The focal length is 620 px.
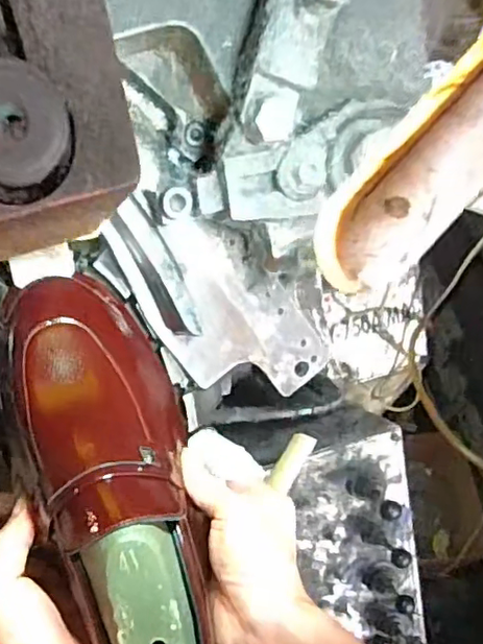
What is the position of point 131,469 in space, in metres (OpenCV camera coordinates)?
(-0.062, 0.083, 0.337)

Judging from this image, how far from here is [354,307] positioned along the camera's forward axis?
3.177 ft

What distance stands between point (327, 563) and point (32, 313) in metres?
0.52

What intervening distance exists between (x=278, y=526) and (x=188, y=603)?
2.86 inches

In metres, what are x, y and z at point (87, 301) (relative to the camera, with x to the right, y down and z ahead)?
(-0.099, -0.012, 0.394)

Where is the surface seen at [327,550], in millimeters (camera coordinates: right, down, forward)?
(103, 275, 725)

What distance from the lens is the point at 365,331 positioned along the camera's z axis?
0.98m

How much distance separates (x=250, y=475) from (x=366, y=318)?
58.5cm

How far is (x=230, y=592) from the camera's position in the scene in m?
0.34

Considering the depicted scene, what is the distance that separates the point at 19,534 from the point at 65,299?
149 millimetres

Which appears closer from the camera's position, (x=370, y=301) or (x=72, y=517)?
(x=72, y=517)

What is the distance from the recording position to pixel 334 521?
28.51 inches

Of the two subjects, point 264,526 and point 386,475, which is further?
point 386,475

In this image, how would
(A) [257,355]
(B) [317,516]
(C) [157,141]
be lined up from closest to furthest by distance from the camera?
1. (C) [157,141]
2. (A) [257,355]
3. (B) [317,516]

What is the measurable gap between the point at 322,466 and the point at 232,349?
0.33 m

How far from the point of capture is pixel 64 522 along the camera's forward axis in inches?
12.35

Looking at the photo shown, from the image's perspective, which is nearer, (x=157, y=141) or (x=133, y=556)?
(x=133, y=556)

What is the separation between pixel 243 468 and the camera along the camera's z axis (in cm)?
43.6

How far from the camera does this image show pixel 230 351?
43.1 centimetres

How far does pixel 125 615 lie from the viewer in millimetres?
291

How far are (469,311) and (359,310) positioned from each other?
20.31 inches

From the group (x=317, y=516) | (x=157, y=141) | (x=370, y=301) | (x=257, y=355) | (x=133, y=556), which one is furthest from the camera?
(x=370, y=301)

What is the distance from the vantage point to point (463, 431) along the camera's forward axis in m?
1.41
